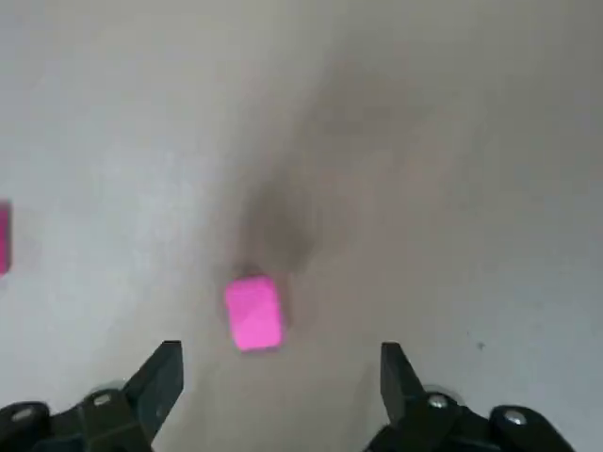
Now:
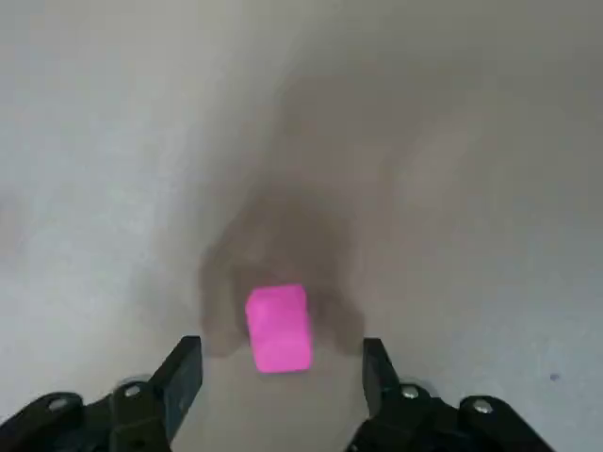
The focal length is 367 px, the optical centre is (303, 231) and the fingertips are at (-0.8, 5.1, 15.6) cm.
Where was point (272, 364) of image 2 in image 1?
[249, 343]
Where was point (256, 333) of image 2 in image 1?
[233, 318]
